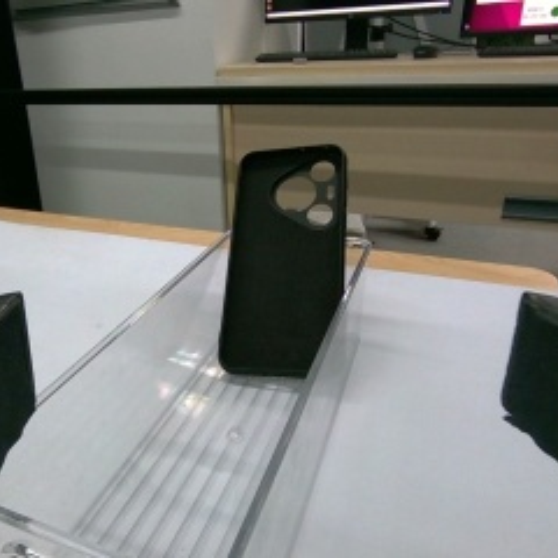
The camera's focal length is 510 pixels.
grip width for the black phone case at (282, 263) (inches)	3.0
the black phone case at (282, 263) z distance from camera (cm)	34.0
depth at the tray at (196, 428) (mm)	281
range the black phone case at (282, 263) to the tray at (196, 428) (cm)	12.4
